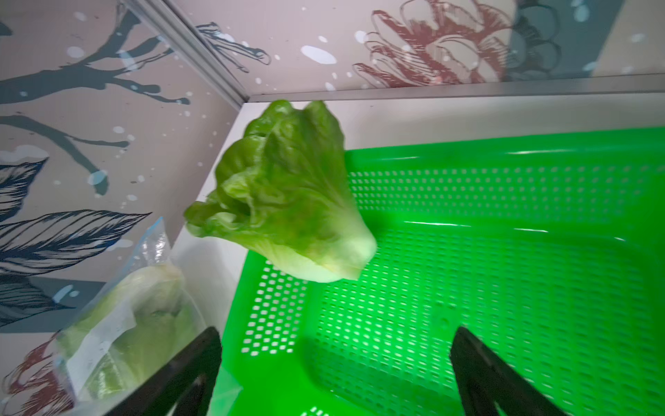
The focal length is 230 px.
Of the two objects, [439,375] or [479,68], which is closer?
[439,375]

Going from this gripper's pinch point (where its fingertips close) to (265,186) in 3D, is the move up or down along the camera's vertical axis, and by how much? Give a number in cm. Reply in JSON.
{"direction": "up", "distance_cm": 6.3}

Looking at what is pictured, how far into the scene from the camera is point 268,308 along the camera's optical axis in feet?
0.820

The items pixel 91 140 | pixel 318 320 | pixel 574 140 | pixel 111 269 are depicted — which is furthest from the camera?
pixel 111 269

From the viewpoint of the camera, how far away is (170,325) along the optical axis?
0.312 meters

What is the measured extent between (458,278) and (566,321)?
0.083 metres

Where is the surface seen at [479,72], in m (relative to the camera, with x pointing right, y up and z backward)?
(0.205, 0.174, -0.328)

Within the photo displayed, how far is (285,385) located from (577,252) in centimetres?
30.6

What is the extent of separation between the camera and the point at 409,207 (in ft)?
0.860

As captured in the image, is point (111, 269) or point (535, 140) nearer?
point (535, 140)

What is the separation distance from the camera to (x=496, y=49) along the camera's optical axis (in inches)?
11.72

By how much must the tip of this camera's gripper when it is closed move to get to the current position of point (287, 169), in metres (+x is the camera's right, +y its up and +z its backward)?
(-0.034, 0.075, -0.071)

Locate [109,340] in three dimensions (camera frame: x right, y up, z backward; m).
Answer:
(-0.275, -0.155, -0.286)

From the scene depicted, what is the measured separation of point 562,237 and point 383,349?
199 millimetres

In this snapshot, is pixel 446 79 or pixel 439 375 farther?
pixel 446 79

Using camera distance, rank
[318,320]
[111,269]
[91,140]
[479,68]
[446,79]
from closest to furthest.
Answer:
[318,320], [479,68], [446,79], [91,140], [111,269]

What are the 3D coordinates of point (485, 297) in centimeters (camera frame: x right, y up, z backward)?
(14.7, -8.3, -22.6)

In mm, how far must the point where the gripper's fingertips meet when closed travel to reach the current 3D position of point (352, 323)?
192

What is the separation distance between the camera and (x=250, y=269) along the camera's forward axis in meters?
0.241

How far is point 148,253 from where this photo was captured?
0.423 metres

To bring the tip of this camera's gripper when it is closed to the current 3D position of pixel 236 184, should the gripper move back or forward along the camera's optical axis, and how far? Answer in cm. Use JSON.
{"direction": "forward", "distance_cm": 7.3}

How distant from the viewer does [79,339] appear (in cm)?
31.6

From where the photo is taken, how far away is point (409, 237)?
0.904ft

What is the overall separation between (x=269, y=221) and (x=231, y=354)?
14.0cm

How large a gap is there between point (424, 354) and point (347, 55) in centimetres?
40.9

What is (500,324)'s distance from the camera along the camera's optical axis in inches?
8.42

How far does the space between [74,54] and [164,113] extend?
5.31 inches
